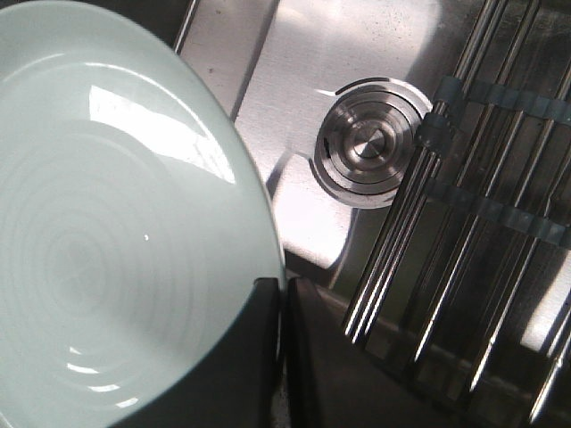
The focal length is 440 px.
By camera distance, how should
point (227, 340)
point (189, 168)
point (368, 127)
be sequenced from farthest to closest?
point (368, 127)
point (189, 168)
point (227, 340)

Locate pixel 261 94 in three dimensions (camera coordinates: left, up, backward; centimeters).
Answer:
(2.6, 12.4, -51.6)

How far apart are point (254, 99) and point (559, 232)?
0.35 metres

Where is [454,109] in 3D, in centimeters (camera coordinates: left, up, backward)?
(-9.6, 5.1, -24.9)

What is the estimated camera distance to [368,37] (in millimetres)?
466

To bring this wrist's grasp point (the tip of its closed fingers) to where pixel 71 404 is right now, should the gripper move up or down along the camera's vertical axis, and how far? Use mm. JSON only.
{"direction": "down", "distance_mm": 43}

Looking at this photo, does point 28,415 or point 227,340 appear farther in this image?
point 28,415

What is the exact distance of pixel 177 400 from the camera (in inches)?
2.50

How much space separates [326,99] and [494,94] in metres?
0.22

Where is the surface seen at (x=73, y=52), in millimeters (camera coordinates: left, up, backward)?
(72, 50, -151)

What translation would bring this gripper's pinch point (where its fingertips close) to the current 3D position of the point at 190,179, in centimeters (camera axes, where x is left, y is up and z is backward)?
(3.0, 3.7, -2.1)

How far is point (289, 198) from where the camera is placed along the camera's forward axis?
49.0 centimetres

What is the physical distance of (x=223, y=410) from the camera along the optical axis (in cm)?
6.1

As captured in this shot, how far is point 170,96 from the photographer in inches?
5.54

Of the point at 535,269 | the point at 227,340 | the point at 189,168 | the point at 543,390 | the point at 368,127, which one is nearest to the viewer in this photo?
the point at 227,340

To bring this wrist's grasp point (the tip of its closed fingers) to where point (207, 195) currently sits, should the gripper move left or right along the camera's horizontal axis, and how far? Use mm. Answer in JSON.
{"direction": "left", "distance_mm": 25}

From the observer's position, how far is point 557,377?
12.64 inches

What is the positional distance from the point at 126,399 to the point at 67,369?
0.087 ft

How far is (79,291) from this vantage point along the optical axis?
15.9 centimetres

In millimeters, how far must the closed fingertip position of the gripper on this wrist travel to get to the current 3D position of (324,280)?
348

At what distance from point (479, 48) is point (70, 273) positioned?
0.23 m

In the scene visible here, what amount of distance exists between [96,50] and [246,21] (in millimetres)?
426

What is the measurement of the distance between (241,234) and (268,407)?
0.07 m

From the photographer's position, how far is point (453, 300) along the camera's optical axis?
0.41 m

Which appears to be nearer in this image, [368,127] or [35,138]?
[35,138]

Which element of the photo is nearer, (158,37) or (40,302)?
(40,302)

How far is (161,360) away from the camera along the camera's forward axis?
0.15m
